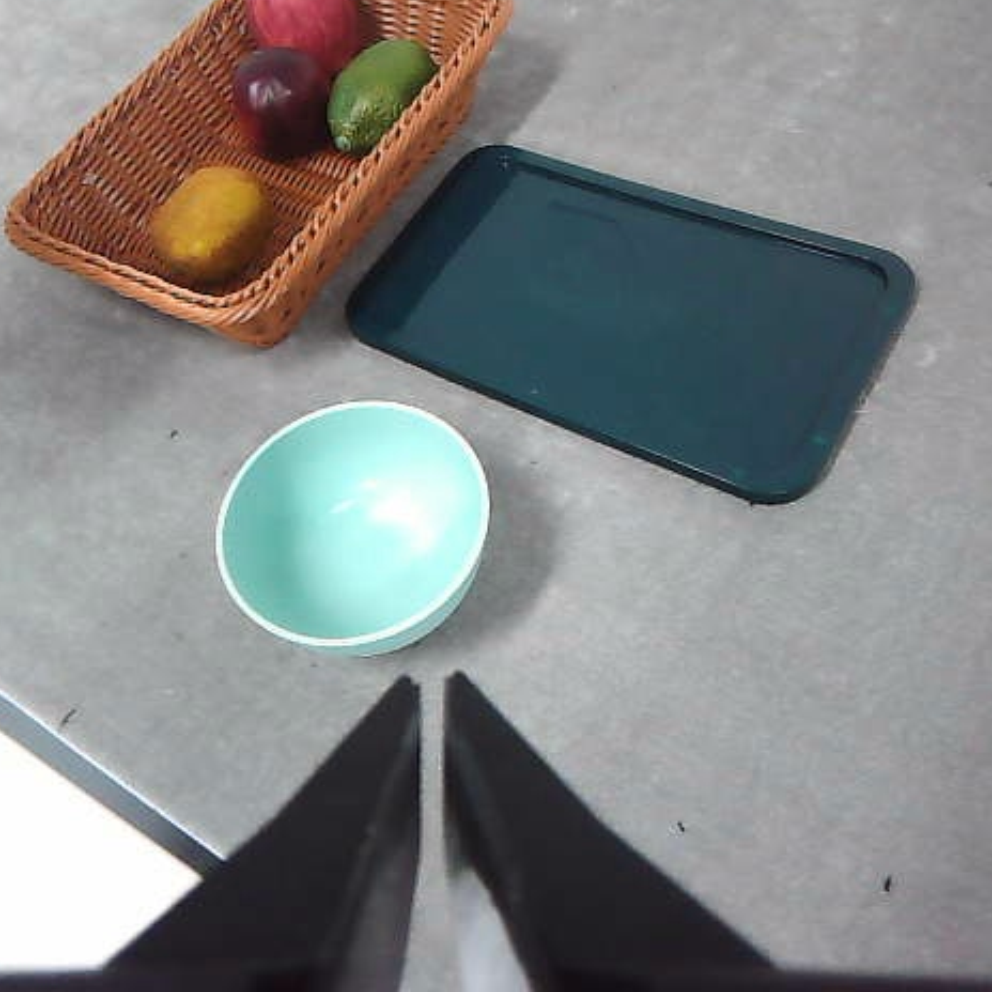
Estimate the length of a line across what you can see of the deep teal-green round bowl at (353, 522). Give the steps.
Real size ≈ 11.3 cm
Edges: (322, 648), (383, 403)
Apparent size = √((383 - 322)² + (648 - 403)²) = 252 px
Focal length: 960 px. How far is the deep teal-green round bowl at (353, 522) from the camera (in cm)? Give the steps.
Distance = focal length · real size / apparent size = 960 · 11.3 / 252 = 43.0 cm
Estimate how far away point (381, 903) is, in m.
0.09
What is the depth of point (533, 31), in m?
0.65
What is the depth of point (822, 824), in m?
0.37
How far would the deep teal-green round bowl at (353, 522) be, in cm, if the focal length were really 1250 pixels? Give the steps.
Distance = focal length · real size / apparent size = 1250 · 11.3 / 252 = 56.1 cm
